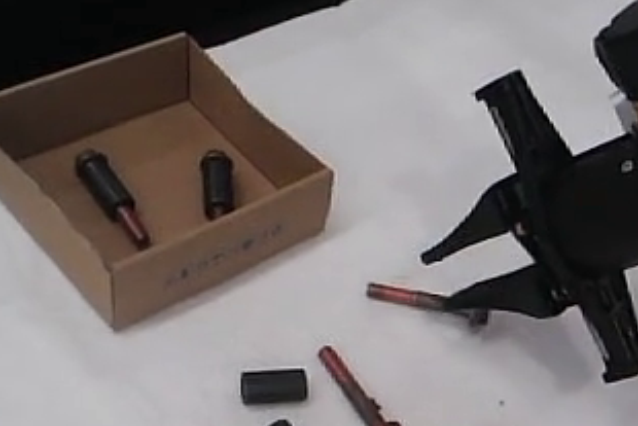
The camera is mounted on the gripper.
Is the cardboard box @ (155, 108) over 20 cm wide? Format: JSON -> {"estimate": false}
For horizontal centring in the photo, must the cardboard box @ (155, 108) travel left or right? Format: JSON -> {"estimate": "right"}
